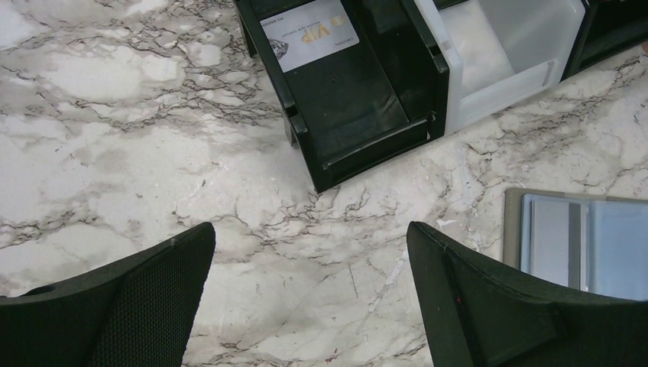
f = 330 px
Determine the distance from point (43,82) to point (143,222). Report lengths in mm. 151mm.
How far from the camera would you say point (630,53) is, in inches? 13.4in.
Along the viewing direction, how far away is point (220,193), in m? 0.291m.
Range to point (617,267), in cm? 30.6cm.
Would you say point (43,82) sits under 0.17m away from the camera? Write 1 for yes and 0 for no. 0
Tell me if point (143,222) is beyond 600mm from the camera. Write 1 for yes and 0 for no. 0
